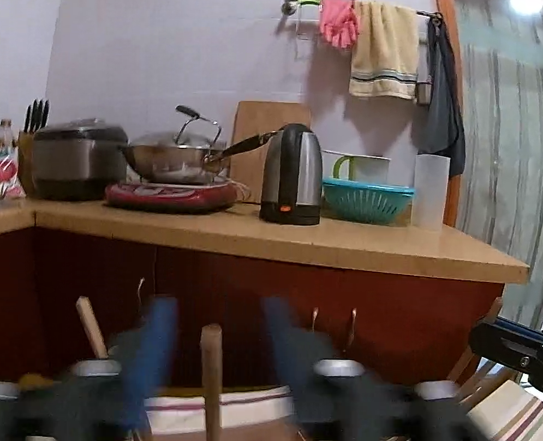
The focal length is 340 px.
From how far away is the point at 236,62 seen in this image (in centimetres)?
112.8

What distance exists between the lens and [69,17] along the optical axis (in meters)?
1.181

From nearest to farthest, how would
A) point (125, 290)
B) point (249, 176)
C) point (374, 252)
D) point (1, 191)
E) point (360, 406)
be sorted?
1. point (360, 406)
2. point (374, 252)
3. point (125, 290)
4. point (1, 191)
5. point (249, 176)

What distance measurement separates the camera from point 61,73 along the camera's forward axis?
1.221m

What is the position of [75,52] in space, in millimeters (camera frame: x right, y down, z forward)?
(-861, -780, 1200)

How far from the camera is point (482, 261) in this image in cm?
55.6

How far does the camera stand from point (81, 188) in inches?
32.39

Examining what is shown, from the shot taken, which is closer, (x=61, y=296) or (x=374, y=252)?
(x=374, y=252)

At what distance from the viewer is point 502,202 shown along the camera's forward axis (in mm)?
1240

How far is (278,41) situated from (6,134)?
101.4cm

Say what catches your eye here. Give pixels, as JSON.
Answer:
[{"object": "wooden handle", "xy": [212, 376]}]

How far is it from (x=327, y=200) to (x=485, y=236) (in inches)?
34.18

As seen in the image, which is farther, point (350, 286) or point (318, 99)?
point (318, 99)

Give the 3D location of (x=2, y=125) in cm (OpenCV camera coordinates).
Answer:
(-88.5, -32.8, 83.0)

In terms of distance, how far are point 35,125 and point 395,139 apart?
124.9cm

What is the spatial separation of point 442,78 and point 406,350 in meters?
0.855

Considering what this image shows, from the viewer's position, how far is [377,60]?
96.8 cm

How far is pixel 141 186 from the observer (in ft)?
2.611
